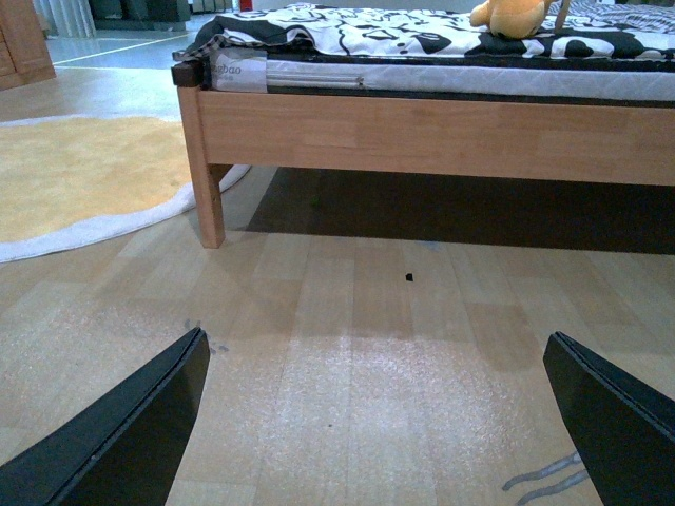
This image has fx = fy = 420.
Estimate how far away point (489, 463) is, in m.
0.623
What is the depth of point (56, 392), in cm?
70.8
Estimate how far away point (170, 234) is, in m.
1.183
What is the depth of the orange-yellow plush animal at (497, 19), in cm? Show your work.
True size: about 16.0 cm
Opposite edges: (470, 19), (543, 19)
Size in the image = 543 - 470 = 73 px
Distance from the camera = focal length * true size / size in the image = 420 * 16.0 / 73 = 92.1 cm
